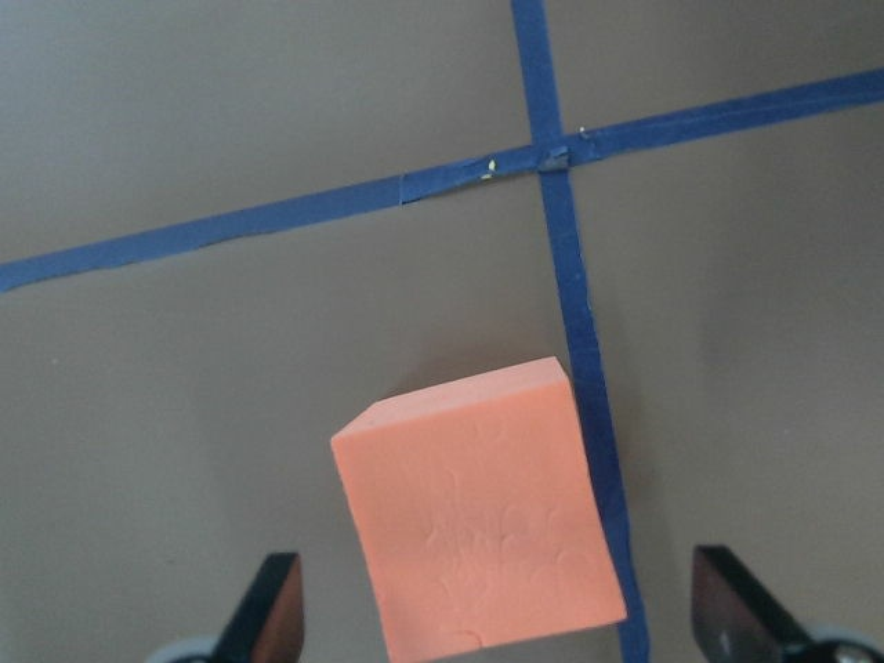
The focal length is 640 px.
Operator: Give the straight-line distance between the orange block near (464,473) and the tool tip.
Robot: Looks like 0.026 m.
